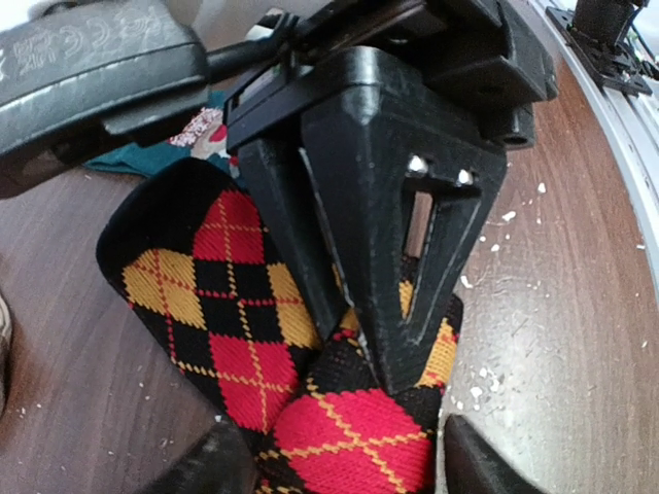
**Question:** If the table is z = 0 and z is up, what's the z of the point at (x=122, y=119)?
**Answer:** 106 mm

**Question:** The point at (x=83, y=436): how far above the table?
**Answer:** 0 mm

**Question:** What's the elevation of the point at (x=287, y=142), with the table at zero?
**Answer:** 69 mm

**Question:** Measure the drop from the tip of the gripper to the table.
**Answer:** 25 mm

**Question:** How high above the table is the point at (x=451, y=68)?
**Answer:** 94 mm

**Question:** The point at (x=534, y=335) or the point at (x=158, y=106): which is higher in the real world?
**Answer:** the point at (x=158, y=106)

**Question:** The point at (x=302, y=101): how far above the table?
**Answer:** 88 mm

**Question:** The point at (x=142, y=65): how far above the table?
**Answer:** 112 mm

